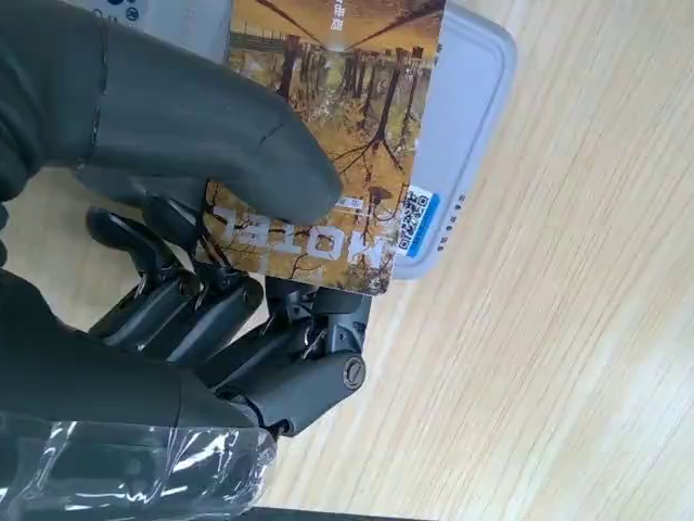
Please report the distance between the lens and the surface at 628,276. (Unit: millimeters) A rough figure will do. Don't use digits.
One hundred eighty-three millimetres
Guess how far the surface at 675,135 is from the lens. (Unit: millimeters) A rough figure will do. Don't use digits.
One hundred sixty-eight millimetres
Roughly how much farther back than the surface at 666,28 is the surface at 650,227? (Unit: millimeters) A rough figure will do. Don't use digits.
Twenty-three millimetres
